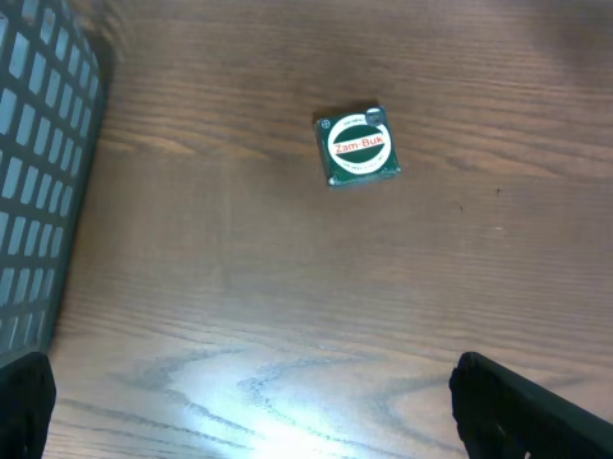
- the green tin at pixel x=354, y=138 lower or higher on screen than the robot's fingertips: higher
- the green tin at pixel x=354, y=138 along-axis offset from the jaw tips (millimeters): 303
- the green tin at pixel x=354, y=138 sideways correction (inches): right 4
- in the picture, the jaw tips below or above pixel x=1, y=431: above
